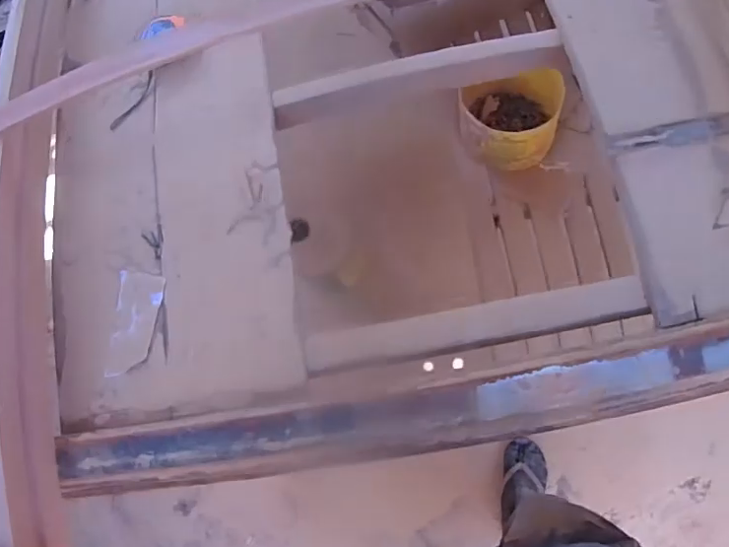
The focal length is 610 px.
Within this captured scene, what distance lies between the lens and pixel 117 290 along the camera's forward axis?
28.58 inches

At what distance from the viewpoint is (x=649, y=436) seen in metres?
1.27

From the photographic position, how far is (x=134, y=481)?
621mm

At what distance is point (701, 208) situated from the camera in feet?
1.97

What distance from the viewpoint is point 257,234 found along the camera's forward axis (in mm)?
714

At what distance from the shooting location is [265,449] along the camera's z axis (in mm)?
603

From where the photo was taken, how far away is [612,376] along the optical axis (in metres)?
0.57

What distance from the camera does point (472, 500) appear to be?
1.29 meters

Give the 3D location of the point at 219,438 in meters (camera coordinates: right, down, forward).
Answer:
(-0.154, 0.173, 0.612)

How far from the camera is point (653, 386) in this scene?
1.828 feet

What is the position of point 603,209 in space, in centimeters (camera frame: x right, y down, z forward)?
(41.8, -11.7, 100.3)
